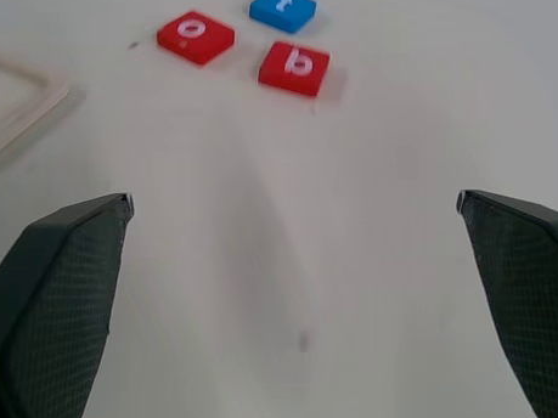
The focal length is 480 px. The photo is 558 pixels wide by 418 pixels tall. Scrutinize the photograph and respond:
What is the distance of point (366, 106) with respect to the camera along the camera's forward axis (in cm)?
23.9

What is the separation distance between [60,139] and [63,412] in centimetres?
15.9

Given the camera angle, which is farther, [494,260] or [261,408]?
[261,408]

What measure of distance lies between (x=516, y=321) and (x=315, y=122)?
157 mm

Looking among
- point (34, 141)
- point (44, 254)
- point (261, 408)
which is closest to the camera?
point (44, 254)

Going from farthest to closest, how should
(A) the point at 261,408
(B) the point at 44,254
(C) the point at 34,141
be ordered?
(C) the point at 34,141 > (A) the point at 261,408 > (B) the point at 44,254

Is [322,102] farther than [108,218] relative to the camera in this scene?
Yes

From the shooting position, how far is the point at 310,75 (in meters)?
0.240

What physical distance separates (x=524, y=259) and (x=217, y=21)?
22.7 centimetres

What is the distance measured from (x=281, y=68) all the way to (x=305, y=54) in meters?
0.021

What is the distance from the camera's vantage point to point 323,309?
0.165 m

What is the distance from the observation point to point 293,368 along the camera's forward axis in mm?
152

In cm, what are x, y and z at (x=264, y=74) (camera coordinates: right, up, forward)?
(-0.7, 6.8, 23.7)

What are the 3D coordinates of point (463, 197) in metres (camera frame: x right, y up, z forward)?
(0.041, 0.003, 0.107)

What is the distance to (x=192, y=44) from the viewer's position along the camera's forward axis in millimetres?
247

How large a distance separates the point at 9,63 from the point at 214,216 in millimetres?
143

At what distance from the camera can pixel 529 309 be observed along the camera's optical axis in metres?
0.079

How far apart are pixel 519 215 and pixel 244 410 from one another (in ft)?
0.317

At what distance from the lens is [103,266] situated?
8.9 centimetres

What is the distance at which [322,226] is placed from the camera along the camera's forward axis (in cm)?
18.7

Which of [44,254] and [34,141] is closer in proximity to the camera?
[44,254]

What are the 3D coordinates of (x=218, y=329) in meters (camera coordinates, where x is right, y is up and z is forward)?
(-0.020, -0.039, 0.156)

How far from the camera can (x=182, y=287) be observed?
0.164m
